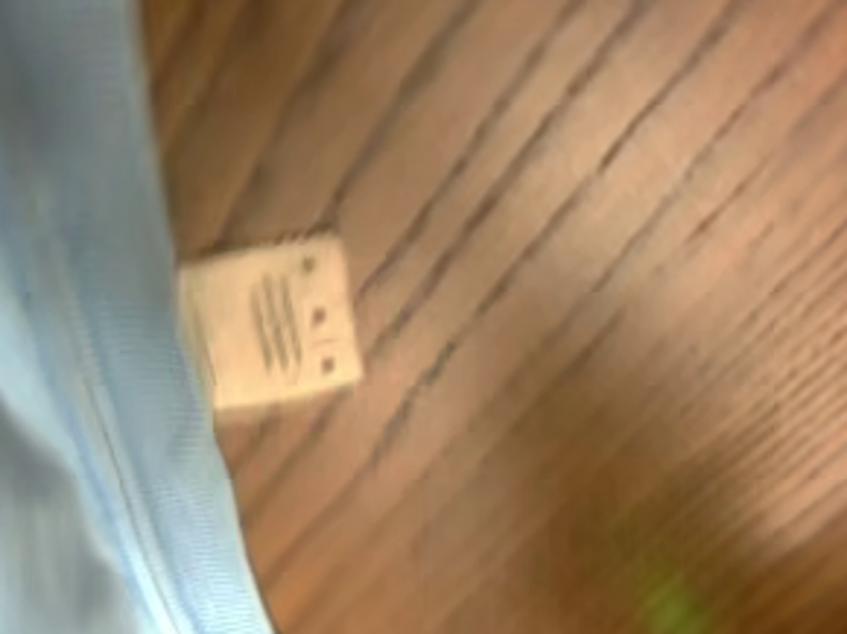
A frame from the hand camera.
Give me the width of the small white tag seen at [270, 325], please. Answer: Roughly 0.9 inches.
What's the depth to the small white tag seen at [270, 325]? Answer: Roughly 5.6 inches.
